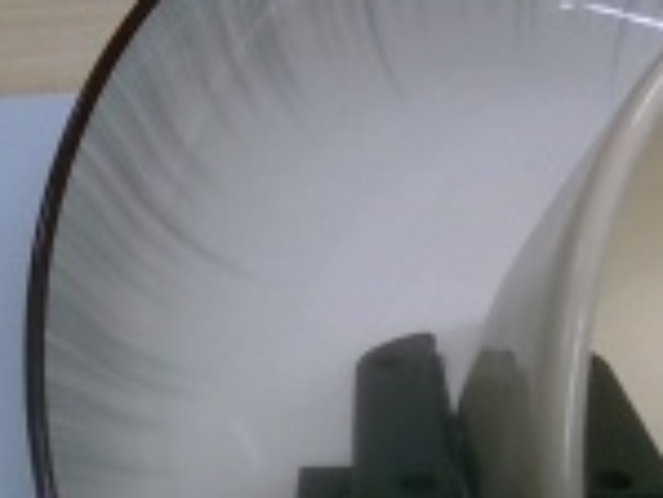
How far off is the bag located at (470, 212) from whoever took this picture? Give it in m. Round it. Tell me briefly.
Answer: I don't see any bag in this image.
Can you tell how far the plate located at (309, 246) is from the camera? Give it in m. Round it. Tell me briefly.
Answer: That's 0.15 m.
